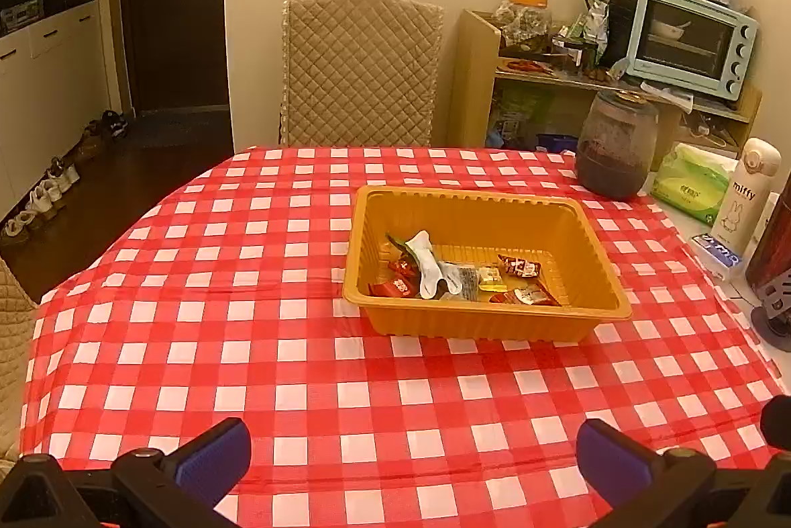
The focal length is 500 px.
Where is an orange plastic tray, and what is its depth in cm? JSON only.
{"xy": [469, 226], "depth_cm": 60.0}
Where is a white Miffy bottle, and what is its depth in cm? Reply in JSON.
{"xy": [746, 198], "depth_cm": 61.3}
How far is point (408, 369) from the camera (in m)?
0.460
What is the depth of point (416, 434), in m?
0.406
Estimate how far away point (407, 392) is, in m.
0.438
